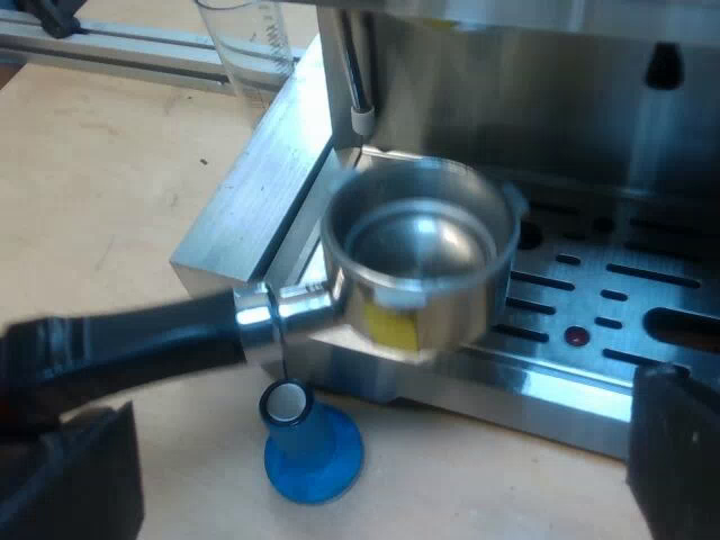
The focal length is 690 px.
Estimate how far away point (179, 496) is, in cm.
35.6
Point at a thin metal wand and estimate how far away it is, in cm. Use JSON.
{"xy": [354, 80], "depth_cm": 35.6}
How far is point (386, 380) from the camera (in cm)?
34.3
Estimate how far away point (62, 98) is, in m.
0.566
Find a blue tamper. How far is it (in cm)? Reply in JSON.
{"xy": [309, 443], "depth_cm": 31.4}
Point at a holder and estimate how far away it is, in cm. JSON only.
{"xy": [421, 263], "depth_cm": 23.8}
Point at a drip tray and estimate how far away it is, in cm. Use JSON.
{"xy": [608, 291], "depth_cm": 33.1}
